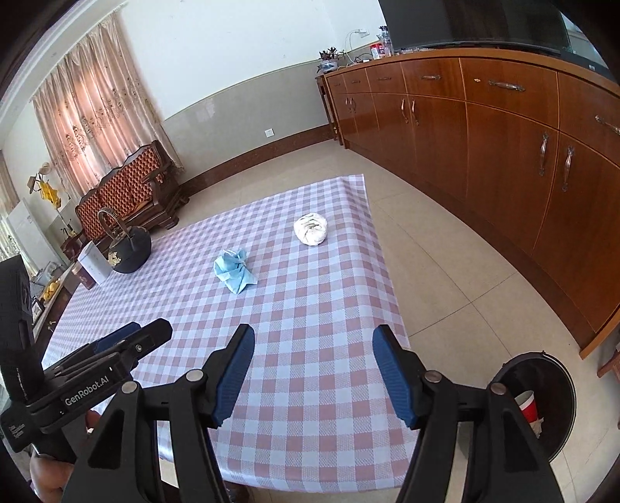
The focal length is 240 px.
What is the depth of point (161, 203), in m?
1.813
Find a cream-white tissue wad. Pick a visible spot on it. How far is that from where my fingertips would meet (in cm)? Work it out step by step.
Where the fingertips would meet: at (314, 331), depth ≈ 12.9 cm
Cream-white tissue wad: at (310, 228), depth ≈ 33.8 cm
Forward = object depth - fingertip depth = 33.8 - 12.9 = 20.9 cm
Right of the fingertips ≈ -0.3 cm
Down from the fingertips ≈ -9.1 cm
Distance = sqrt(forward^2 + right^2 + down^2) = sqrt(20.9^2 + (-0.3)^2 + (-9.1)^2) = 22.8 cm
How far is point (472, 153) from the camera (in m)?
0.667
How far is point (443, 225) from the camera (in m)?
0.951
